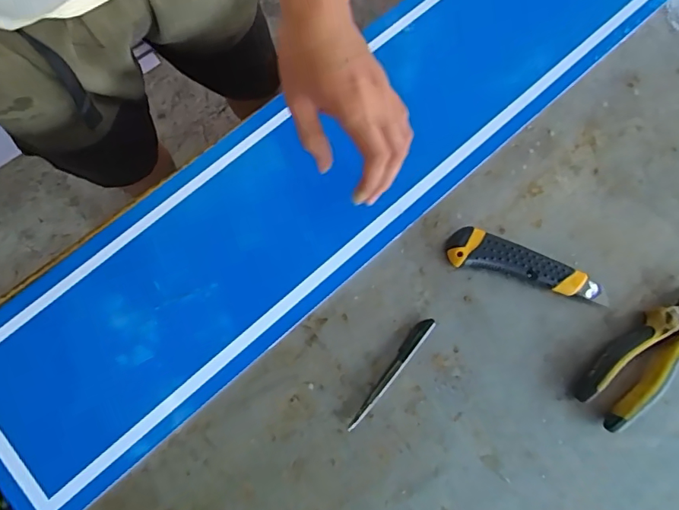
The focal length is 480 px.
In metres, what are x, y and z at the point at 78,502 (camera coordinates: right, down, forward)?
(-0.237, 0.224, 0.425)

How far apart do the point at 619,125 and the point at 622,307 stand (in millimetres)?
199

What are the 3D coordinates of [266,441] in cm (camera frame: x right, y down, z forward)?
(-7.0, 17.7, 45.4)

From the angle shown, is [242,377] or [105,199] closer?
[242,377]

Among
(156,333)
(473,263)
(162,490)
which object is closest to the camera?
(162,490)

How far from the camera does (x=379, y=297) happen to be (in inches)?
19.40

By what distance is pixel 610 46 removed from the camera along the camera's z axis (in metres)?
0.56

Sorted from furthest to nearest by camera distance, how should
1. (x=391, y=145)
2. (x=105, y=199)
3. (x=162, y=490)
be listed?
1. (x=105, y=199)
2. (x=162, y=490)
3. (x=391, y=145)

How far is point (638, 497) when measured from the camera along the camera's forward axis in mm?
467

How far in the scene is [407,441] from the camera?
0.46 meters

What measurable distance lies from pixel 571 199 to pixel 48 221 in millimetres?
1220

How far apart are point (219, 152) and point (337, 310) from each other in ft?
0.68

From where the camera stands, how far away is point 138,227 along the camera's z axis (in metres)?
0.48

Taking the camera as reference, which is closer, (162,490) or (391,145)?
(391,145)

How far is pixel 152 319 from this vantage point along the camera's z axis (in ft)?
2.55

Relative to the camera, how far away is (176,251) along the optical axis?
806 mm

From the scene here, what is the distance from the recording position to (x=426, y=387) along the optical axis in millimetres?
477

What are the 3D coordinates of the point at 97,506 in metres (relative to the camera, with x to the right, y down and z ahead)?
(-0.220, 0.228, 0.426)

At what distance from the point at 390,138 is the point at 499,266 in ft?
0.64

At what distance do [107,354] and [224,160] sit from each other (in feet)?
1.39

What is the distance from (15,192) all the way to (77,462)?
0.88 m

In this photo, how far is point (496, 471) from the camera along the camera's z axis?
46.4 centimetres

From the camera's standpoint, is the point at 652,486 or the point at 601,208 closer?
the point at 652,486
